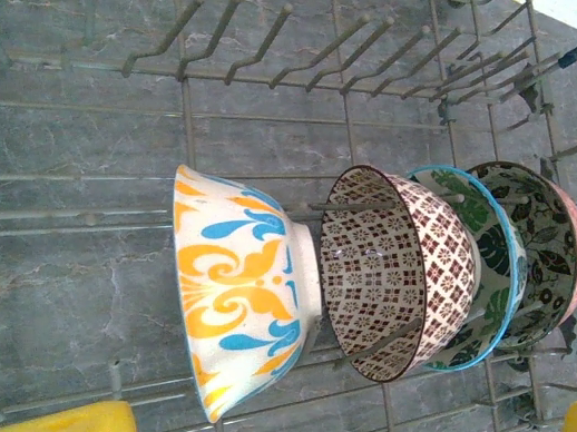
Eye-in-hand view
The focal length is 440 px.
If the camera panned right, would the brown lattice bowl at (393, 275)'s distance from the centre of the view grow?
no
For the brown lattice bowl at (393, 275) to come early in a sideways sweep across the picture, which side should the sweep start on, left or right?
right
